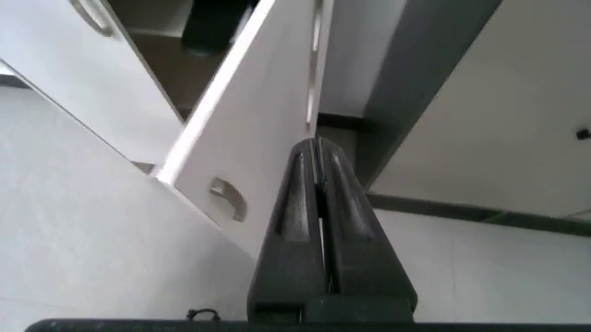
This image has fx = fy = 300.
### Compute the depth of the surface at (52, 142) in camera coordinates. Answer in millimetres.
1104 mm.

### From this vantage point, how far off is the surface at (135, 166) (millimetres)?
1048 mm.

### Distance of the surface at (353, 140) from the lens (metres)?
1.133 m.

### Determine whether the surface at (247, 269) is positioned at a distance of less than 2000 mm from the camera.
Yes.

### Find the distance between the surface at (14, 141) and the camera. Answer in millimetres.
1112 mm.

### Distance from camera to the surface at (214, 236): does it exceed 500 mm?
Yes.

